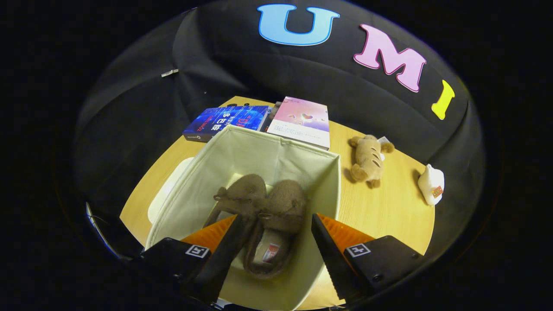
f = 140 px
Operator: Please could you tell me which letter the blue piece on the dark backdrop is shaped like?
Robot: The letter U
Operator: Which one's further back, the pink book at x=302, y=121 or the point at x=376, y=108?
Robot: the point at x=376, y=108
Operator: is the brown plush toy at x=367, y=160 closer than 250mm to the camera
Robot: no
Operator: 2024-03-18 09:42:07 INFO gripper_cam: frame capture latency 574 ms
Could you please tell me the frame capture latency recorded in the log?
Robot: The recorded frame capture latency is 574 ms.
Operator: Along the viewing direction, how far away is the point at x=183, y=195 (mm)?
Robot: 159mm
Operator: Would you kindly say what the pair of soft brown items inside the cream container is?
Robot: A pair of slippers
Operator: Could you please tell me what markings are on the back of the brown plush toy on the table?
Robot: Darker brown stripes
Operator: How far is the open cream fabric storage box at x=328, y=190 from where the picture was taken (mm)?
Robot: 194mm
